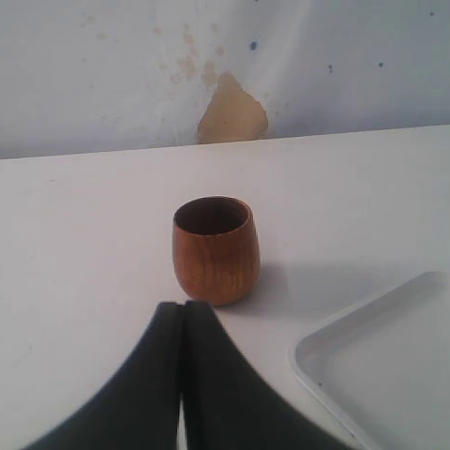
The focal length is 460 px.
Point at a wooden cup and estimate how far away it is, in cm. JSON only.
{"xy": [217, 248], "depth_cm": 35.9}
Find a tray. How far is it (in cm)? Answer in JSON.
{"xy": [402, 362], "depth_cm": 32.2}
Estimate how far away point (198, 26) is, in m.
0.645
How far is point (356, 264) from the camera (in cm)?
42.4
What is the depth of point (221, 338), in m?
0.092
